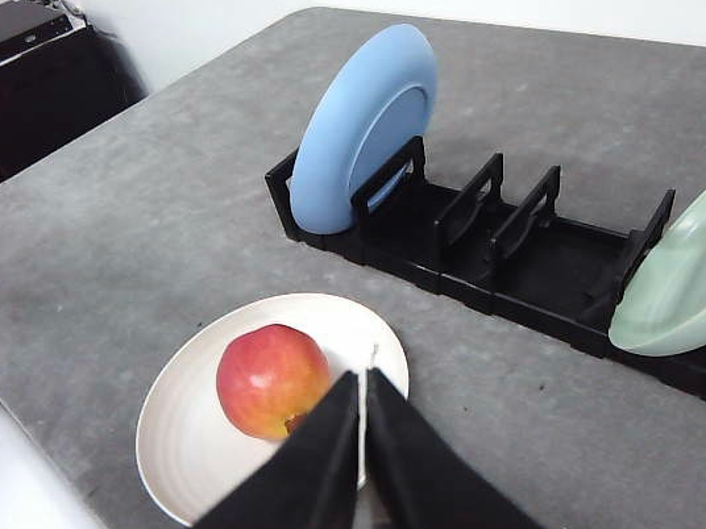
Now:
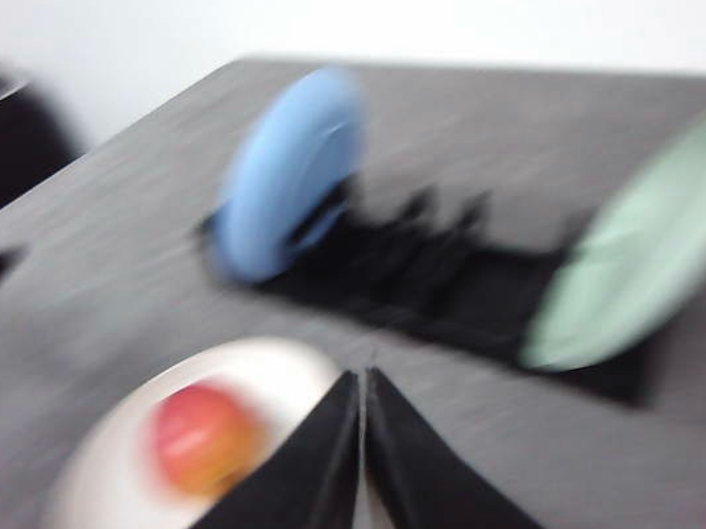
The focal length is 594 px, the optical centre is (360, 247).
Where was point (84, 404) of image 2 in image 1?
[154, 338]
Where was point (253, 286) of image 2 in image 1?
[319, 238]
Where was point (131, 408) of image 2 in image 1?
[198, 347]
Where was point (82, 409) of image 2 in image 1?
[151, 343]
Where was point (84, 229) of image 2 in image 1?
[159, 169]
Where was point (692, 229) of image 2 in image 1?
out of view
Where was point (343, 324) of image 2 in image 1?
[409, 286]
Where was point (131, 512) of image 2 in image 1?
[194, 446]
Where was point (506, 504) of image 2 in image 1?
on the gripper
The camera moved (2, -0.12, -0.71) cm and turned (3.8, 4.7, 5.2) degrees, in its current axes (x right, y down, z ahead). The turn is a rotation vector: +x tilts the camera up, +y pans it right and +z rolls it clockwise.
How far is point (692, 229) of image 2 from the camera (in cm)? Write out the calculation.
In image 1: out of view, so can't triangulate
Depth by eye ≈ 29.8 cm
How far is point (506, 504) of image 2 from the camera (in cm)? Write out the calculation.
In image 1: it moves with the camera, so can't triangulate
Depth by eye ≈ 7.5 cm
